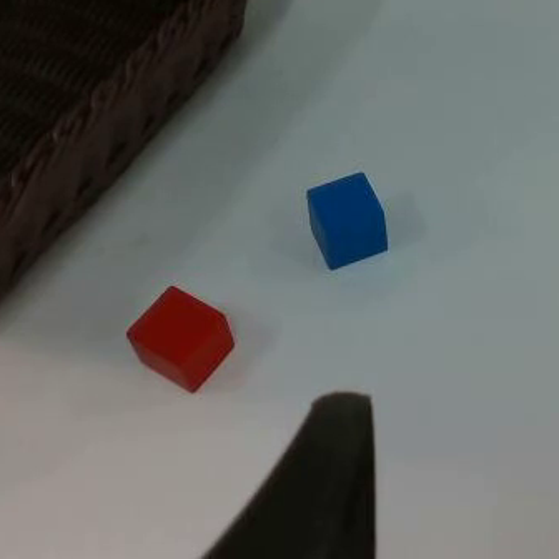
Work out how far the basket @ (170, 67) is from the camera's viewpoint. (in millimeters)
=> 483
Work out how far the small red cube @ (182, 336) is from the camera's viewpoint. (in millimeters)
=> 422
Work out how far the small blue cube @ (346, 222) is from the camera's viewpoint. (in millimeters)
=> 455
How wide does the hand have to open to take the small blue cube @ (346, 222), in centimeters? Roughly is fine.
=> 3
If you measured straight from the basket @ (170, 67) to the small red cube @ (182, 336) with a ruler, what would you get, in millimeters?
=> 135
